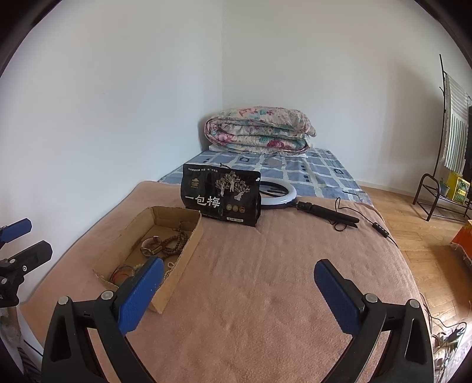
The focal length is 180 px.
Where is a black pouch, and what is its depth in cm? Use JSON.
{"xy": [223, 193], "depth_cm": 50.1}
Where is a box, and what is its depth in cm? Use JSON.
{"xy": [161, 221], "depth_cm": 48.6}
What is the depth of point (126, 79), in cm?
47.9
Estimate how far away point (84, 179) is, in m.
0.429
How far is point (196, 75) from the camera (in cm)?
97.3
